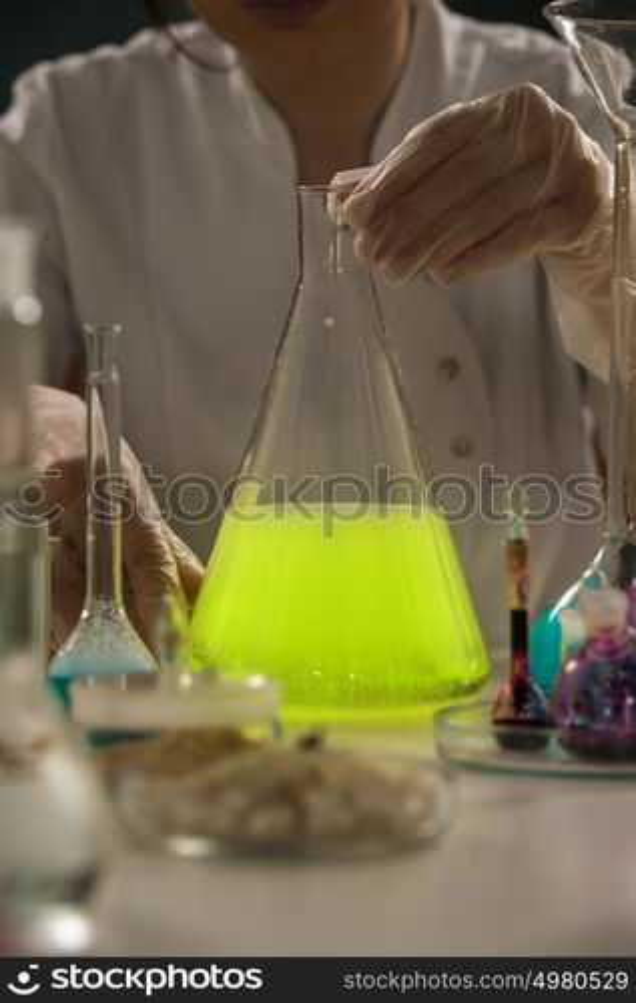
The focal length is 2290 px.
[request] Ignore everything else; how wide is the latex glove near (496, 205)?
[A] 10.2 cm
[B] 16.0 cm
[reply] [A] 10.2 cm
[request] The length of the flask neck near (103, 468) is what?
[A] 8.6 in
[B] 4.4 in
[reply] [B] 4.4 in
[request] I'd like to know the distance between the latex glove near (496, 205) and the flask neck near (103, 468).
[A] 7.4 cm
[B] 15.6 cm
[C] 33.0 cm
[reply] [C] 33.0 cm
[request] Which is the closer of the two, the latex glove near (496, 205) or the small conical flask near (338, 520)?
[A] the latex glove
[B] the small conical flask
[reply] [B] the small conical flask
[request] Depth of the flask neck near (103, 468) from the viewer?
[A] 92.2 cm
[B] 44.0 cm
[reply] [A] 92.2 cm
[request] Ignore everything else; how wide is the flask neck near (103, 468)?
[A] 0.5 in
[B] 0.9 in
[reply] [A] 0.5 in
